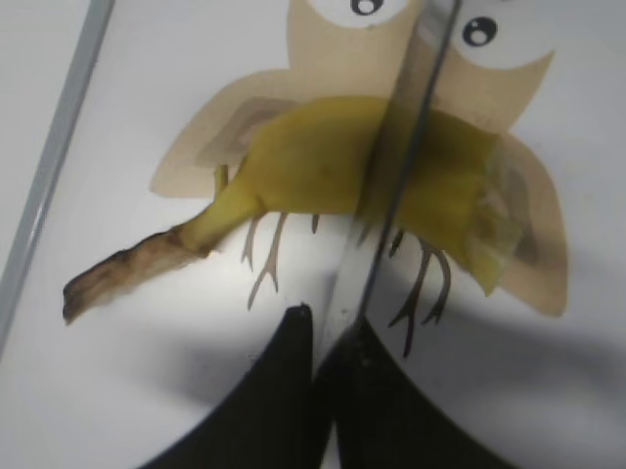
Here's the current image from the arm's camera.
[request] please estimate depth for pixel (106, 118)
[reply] 16.1cm.
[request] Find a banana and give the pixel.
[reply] (304, 166)
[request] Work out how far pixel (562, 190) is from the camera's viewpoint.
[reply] 15.3cm.
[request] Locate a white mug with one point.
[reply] There isn't a white mug in this view.
